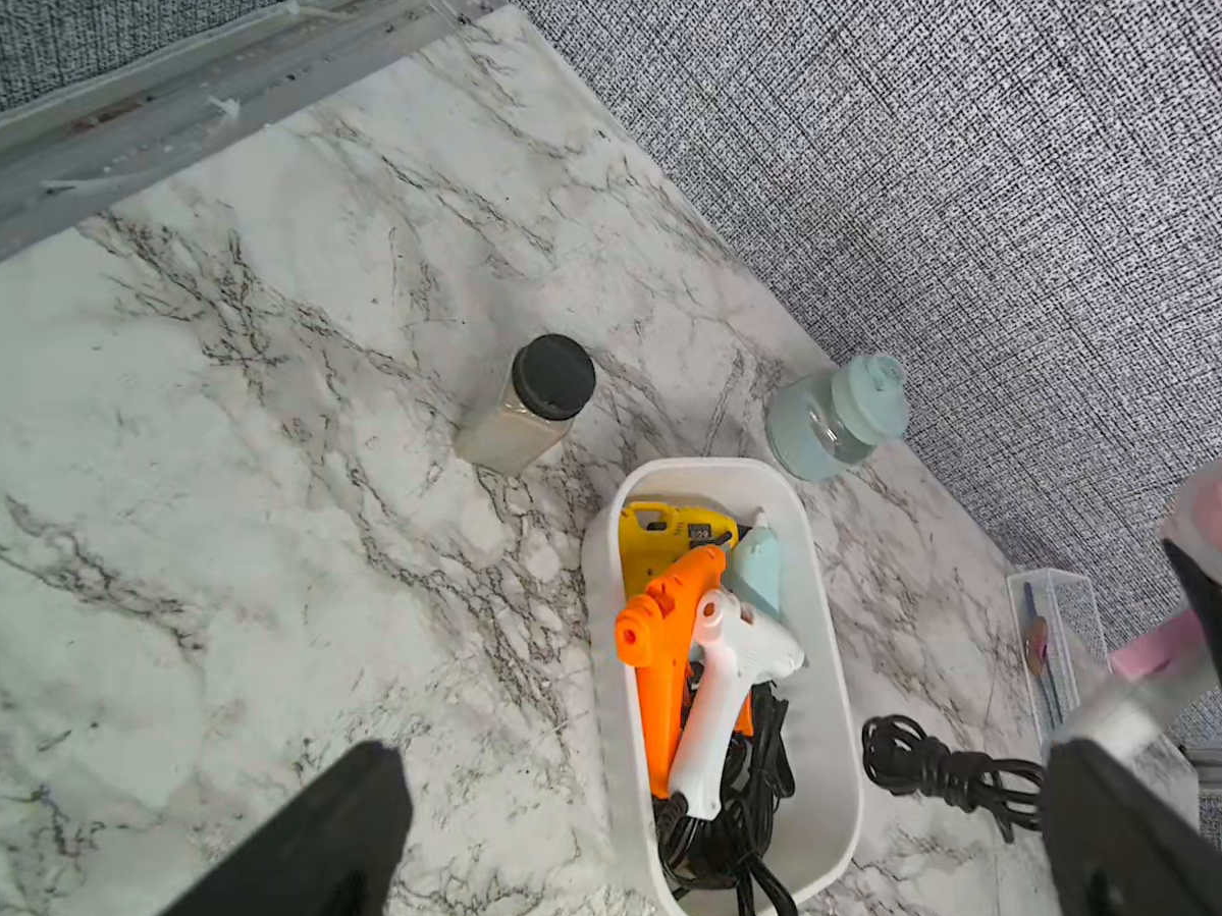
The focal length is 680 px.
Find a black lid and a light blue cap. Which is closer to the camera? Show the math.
Black lid: pixel (539, 396), depth ~ 35.4 cm
Light blue cap: pixel (875, 398), depth ~ 52.3 cm
Comparison: 35.4 < 52.3
Closer to the camera: black lid
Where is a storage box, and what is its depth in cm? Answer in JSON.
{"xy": [836, 715], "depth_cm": 46.0}
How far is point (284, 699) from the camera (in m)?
0.330
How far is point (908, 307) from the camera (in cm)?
64.4
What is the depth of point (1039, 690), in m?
0.689
